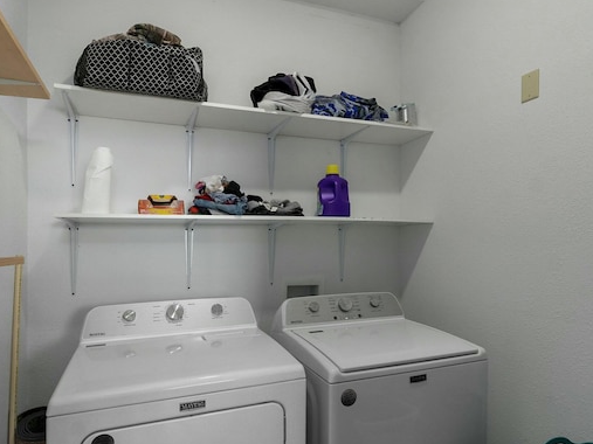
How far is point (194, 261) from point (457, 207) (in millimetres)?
1515

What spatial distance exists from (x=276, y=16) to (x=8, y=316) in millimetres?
2186

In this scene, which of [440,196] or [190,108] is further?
[440,196]

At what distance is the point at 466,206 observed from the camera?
197cm

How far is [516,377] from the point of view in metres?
1.67

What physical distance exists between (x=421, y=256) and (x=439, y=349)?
896mm

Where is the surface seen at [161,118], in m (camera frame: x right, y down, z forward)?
(-0.73, -0.56, 1.94)

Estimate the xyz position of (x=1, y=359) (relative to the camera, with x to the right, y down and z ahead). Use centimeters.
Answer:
(-119, 56, 140)

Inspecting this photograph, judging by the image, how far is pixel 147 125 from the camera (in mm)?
1991

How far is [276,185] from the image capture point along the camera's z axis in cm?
226

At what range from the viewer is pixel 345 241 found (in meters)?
2.42

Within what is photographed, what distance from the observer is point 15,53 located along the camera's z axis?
103cm

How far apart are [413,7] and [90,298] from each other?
266 centimetres

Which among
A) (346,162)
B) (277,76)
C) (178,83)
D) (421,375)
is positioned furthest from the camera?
(346,162)

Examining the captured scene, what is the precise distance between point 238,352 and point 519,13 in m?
1.95

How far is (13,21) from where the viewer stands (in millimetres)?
1552

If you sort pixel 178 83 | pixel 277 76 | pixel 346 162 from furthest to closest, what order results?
pixel 346 162, pixel 277 76, pixel 178 83

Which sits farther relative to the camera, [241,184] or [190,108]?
[241,184]

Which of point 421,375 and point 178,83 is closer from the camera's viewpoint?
point 421,375

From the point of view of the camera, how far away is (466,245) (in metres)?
1.96

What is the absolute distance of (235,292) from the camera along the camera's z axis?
6.98ft

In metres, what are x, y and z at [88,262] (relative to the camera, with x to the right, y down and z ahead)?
(-1.10, 0.21, 1.85)

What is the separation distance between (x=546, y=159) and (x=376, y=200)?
3.56 ft
